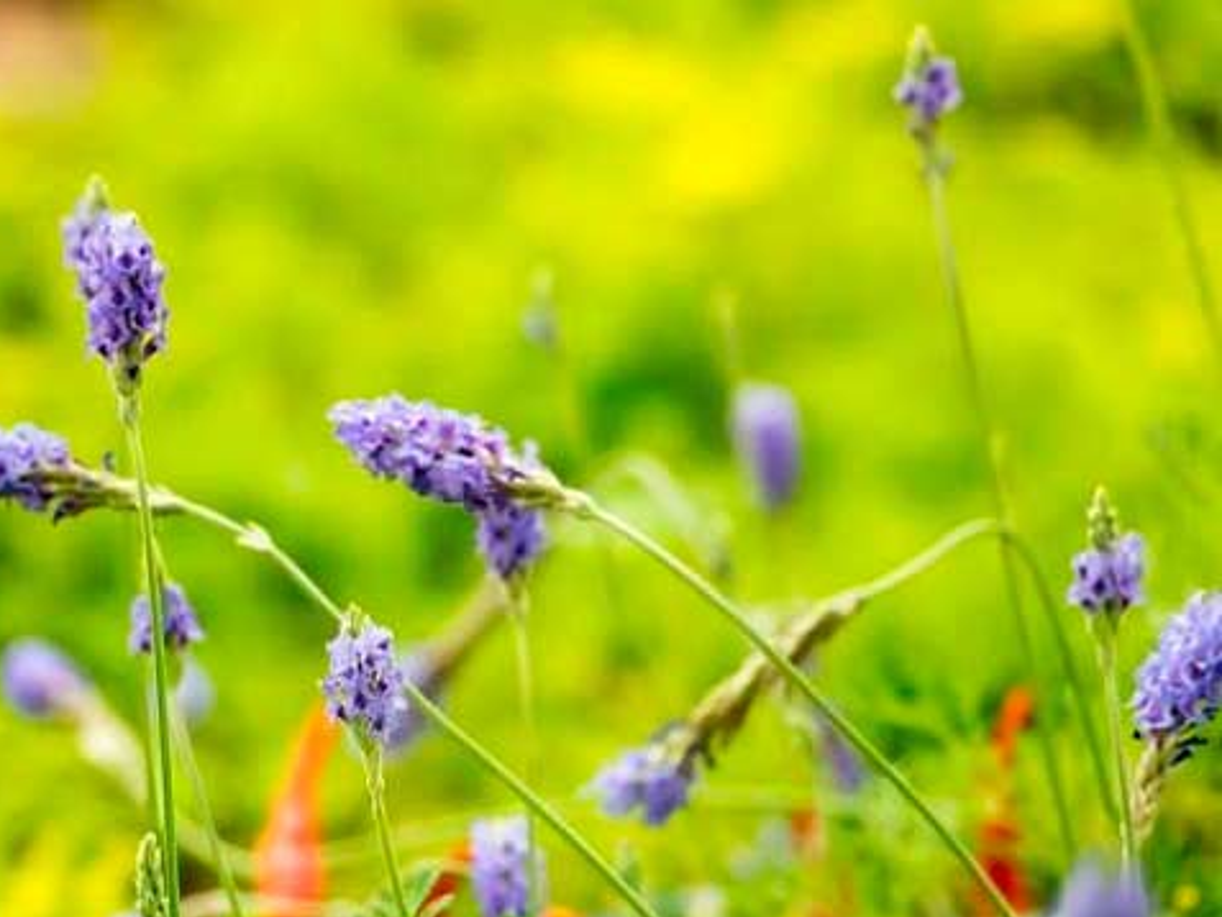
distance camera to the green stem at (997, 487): 115.0cm
